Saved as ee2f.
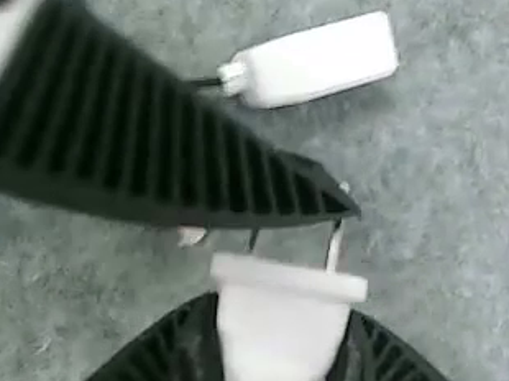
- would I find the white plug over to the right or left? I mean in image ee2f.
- right
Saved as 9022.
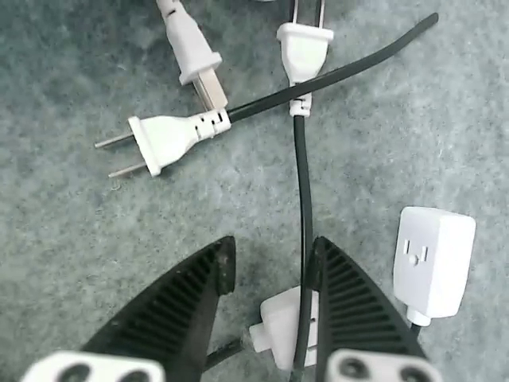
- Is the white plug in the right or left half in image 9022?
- right
